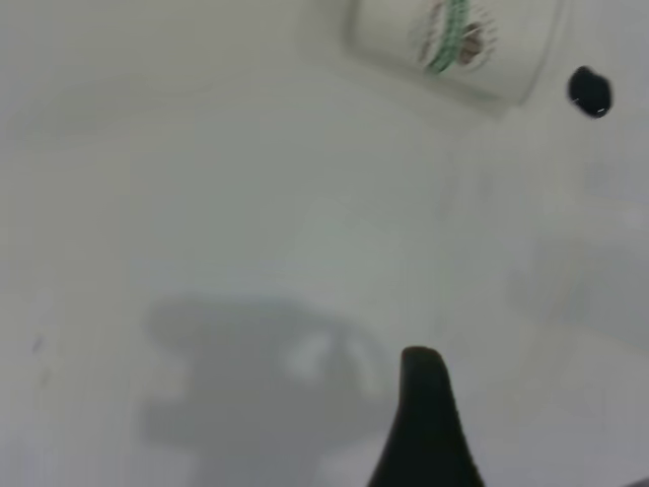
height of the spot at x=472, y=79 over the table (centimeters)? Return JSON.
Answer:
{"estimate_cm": 3.6}
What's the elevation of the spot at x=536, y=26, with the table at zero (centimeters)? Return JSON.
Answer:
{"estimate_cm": 8.1}
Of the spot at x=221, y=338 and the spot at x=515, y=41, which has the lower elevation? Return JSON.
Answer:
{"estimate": "spot at x=221, y=338"}
